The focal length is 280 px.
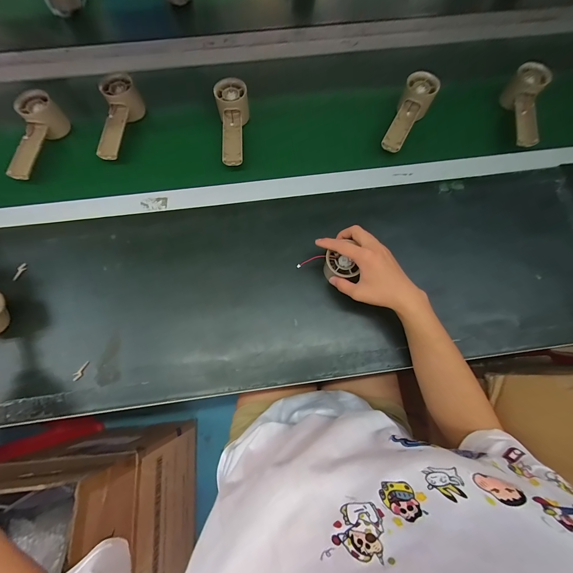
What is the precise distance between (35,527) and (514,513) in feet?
3.251

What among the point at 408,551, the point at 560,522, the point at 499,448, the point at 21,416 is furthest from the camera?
the point at 21,416

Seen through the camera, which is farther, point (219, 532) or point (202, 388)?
point (202, 388)

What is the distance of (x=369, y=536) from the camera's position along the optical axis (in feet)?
0.598

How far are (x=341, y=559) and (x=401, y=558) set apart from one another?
0.037 metres

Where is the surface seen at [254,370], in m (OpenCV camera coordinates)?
(-0.046, 0.121, 0.401)

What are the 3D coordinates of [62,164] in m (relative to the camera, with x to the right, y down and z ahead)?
(-0.452, -0.246, 0.557)

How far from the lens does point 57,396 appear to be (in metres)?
0.385

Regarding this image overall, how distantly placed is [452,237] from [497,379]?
0.228 m

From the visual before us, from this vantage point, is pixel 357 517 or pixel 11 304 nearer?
pixel 357 517

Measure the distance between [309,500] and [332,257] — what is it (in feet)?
0.943

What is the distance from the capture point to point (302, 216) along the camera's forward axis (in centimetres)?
43.5

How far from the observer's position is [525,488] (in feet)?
0.761

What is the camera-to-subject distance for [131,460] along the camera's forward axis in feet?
2.020

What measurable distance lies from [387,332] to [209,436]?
87.9cm

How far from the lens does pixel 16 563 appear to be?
28.1 cm

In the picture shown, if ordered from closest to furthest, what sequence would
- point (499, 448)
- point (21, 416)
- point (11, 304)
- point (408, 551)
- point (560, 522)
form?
point (408, 551)
point (560, 522)
point (499, 448)
point (21, 416)
point (11, 304)

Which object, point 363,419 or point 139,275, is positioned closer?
point 363,419

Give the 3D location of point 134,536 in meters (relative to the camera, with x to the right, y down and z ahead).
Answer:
(-0.337, 0.556, 0.615)

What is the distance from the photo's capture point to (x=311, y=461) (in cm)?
24.4

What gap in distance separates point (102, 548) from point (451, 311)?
1.819 ft

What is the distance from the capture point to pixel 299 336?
41.6cm

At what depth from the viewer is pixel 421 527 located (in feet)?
0.619
